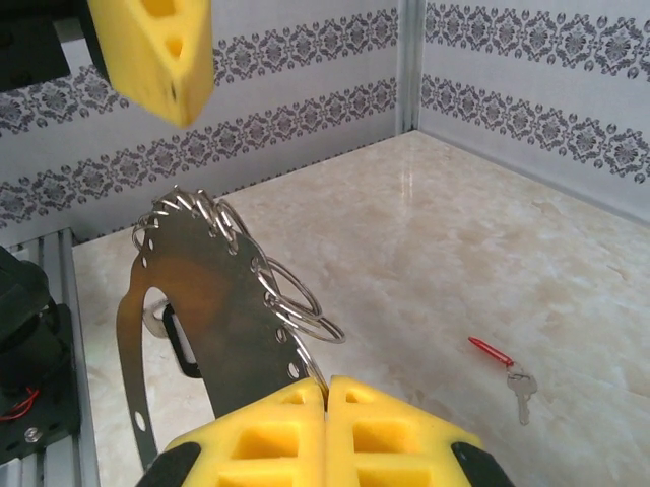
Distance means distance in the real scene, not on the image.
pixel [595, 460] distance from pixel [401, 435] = 35.0 centimetres
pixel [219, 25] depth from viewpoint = 64.4 centimetres
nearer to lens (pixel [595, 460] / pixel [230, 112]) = pixel [595, 460]
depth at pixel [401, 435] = 7.0 centimetres
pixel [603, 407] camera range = 35.3 centimetres
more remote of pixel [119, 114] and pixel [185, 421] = pixel [119, 114]
